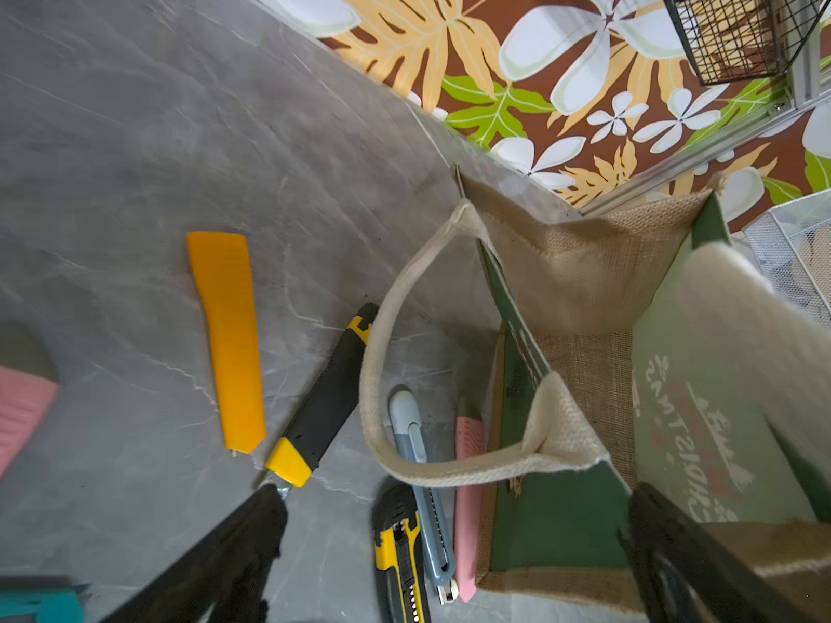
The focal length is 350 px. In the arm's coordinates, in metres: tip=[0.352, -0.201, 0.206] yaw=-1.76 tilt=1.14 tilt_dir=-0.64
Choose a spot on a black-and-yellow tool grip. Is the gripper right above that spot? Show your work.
Black-and-yellow tool grip: at (330, 401)
Going straight down, the gripper lands at: (241, 505)
Gap right in the picture ≈ 0.039 m
Gap up in the picture ≈ 0.064 m
Picture right, in the arm's axes = (cos(yaw), sin(yaw)) = (cos(-1.76), sin(-1.76)) = (-0.188, -0.982)
Picture up, in the arm's axes = (-sin(yaw), cos(yaw)) = (0.982, -0.188)
Move = gap right × picture right + gap up × picture up = 0.039 × (-0.188, -0.982) + 0.064 × (0.982, -0.188) = (0.056, -0.050) m
Goal = tip + move = (0.352, -0.201) + (0.056, -0.050) = (0.408, -0.251) m
Length of the move = √(0.056² + (-0.050)²) = 0.075 m
Lined up (within 0.02 m)? 0.075 ≥ 0.02, so no
